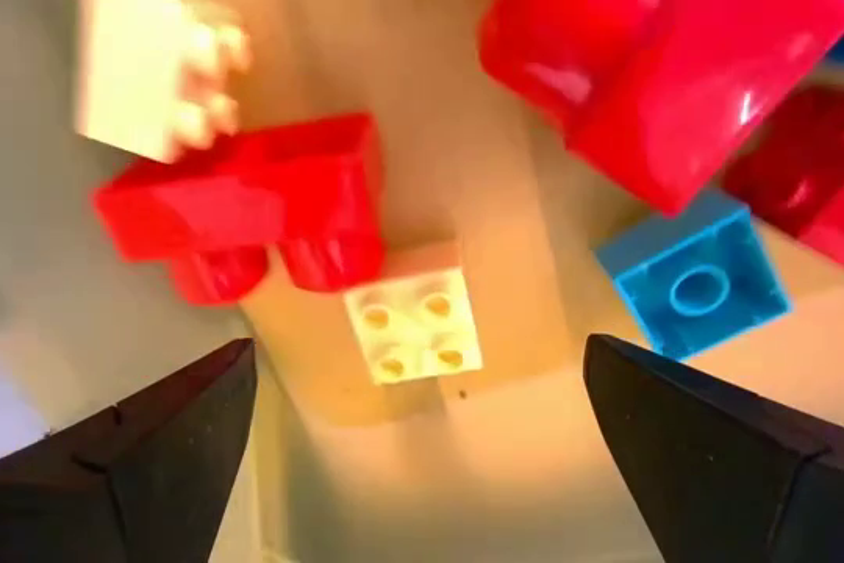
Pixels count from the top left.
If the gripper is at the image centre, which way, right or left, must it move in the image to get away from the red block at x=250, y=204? right
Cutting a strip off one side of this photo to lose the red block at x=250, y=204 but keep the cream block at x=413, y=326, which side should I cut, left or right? left
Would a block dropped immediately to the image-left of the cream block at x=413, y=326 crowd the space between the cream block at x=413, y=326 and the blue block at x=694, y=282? no
